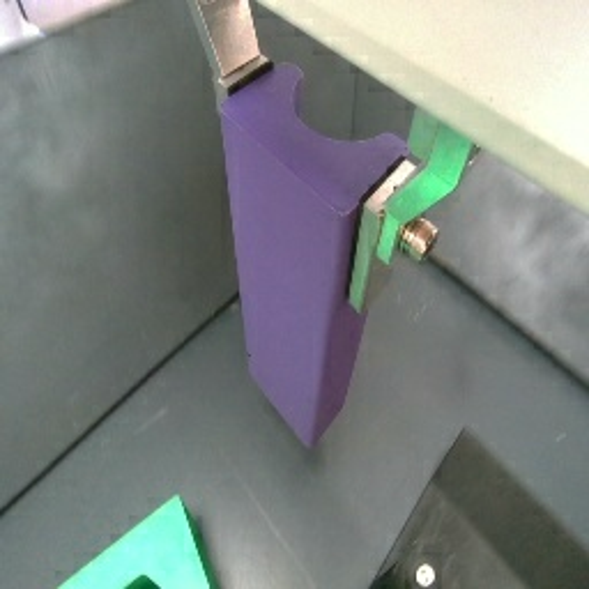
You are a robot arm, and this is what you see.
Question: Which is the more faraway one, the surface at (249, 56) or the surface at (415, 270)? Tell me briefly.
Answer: The surface at (415, 270).

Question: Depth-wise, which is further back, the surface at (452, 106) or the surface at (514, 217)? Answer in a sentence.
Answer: That would be the surface at (514, 217).

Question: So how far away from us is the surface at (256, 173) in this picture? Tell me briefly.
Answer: Roughly 132 millimetres.

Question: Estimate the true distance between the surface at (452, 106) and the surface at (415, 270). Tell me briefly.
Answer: Looks like 324 millimetres.

